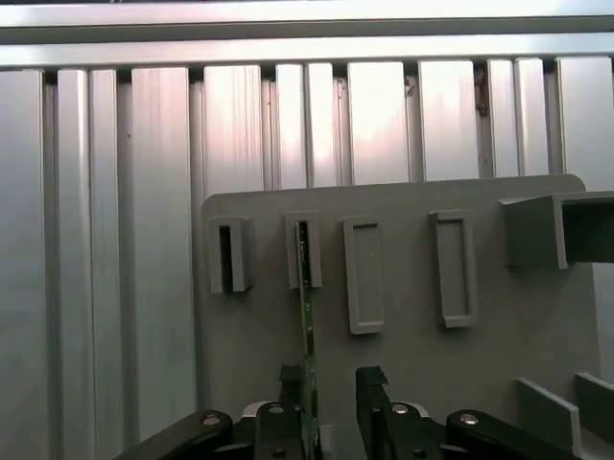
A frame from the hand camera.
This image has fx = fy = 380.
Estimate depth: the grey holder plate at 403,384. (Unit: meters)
0.197 meters.
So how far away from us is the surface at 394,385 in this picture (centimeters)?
19.7 centimeters.
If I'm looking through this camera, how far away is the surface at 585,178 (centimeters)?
21.0 centimeters.
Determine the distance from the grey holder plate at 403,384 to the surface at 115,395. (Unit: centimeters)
15.3 centimeters.
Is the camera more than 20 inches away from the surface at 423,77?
No.
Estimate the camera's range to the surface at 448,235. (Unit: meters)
0.191 meters.
